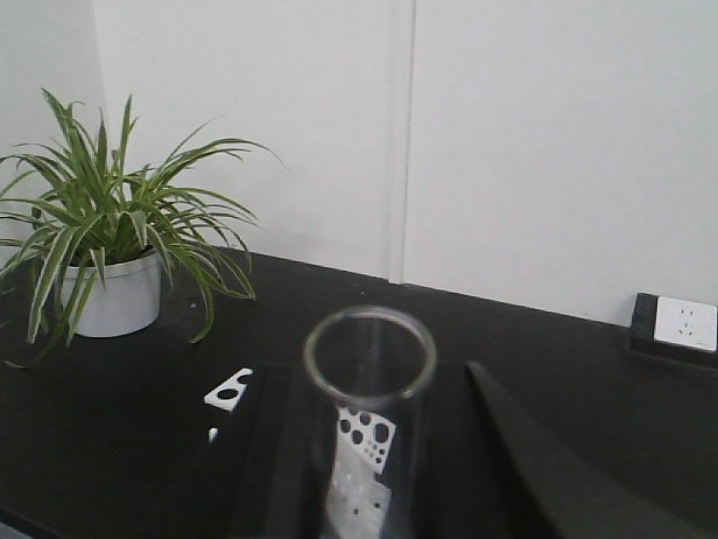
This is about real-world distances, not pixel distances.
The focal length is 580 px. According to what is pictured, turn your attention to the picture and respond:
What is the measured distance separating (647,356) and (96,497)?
2.599ft

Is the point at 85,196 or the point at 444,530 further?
the point at 85,196

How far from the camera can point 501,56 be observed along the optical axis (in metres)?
0.94

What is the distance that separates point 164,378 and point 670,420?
2.246 feet

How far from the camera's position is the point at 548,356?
0.91m

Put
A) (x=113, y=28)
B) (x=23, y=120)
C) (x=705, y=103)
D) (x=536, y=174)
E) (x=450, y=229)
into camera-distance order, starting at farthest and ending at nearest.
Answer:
1. (x=113, y=28)
2. (x=23, y=120)
3. (x=450, y=229)
4. (x=536, y=174)
5. (x=705, y=103)

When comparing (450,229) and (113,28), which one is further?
(113,28)

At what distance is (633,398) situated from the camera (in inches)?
31.87

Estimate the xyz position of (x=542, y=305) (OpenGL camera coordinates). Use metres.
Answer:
(0.336, -0.065, -1.060)

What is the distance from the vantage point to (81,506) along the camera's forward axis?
611 millimetres

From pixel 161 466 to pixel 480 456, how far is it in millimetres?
656

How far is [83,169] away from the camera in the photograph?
2.947ft

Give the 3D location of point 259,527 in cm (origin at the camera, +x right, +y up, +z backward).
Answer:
(-1.2, -3.2, -7.3)

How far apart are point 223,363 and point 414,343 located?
80.5cm

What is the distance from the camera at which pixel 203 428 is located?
2.386 feet

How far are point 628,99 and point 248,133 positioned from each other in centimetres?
71.4

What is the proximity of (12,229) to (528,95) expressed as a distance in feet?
3.36

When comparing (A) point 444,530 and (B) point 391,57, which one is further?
(B) point 391,57

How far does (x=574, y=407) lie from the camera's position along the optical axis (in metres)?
0.79

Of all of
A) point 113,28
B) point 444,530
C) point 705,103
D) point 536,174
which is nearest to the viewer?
point 444,530

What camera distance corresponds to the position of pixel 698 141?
87.1cm

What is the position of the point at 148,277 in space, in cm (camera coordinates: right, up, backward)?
(-33.7, -1.2, -93.3)

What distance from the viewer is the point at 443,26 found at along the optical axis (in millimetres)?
964
